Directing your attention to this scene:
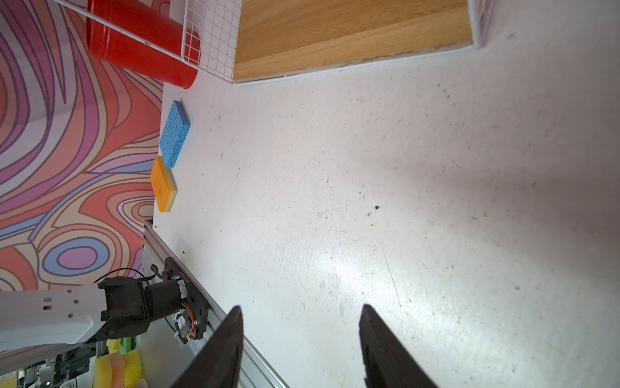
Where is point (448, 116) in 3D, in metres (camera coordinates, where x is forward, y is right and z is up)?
(0.161, 0.112, 0.053)

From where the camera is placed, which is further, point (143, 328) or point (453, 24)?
point (143, 328)

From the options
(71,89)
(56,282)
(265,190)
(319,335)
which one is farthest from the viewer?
(56,282)

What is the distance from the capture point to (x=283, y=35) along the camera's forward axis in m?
0.256

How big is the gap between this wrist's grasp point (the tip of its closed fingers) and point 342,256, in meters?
0.132

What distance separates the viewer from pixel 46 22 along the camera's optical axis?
1.462 feet

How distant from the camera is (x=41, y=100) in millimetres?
464

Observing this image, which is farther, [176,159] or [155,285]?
[176,159]

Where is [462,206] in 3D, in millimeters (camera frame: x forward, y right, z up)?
(155, 118, -9)

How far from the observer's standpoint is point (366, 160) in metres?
0.201

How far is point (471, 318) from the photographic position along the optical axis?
151 mm

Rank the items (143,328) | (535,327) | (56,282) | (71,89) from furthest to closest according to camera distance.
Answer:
(56,282), (71,89), (143,328), (535,327)

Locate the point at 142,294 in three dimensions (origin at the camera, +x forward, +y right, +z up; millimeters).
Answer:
(389, -277, -170)

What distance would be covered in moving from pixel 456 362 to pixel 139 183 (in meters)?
0.749

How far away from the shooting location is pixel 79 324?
30.4cm

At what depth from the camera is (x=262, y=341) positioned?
0.971 ft

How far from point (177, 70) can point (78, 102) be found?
293 millimetres

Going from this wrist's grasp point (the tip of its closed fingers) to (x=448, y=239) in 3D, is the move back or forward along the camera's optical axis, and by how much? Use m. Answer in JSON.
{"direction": "forward", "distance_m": 0.066}

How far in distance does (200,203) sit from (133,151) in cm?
34.4

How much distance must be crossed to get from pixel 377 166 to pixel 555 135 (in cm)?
10.5

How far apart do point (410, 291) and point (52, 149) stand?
2.425 feet

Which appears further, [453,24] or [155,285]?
[155,285]

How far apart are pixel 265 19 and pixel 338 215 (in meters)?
0.250

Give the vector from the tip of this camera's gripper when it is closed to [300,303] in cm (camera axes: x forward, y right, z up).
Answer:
(15.8, 0.4, -6.9)

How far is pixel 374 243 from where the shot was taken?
0.197 m

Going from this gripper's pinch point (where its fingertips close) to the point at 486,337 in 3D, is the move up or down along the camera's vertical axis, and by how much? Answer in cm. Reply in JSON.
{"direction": "down", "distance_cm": 4.0}

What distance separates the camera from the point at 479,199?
0.149 m
